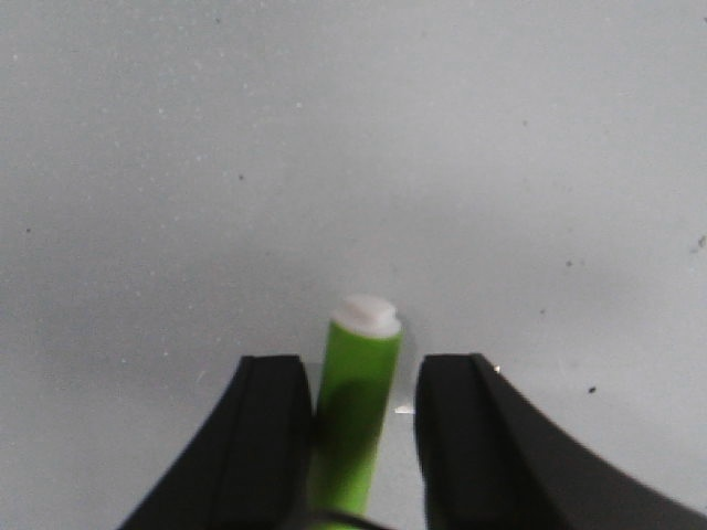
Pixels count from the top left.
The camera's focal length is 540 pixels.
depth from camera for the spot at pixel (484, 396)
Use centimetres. I'd estimate 9.7 cm.
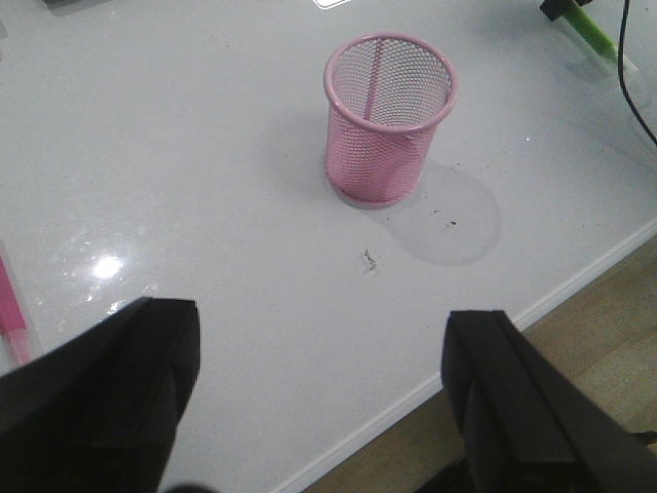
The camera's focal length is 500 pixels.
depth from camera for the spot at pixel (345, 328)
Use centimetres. I'd estimate 35.6 cm.
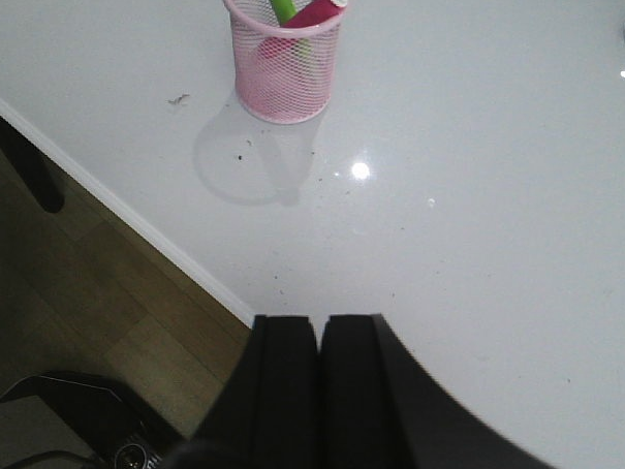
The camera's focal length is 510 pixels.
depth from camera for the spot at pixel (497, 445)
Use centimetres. I'd estimate 7.5 cm.
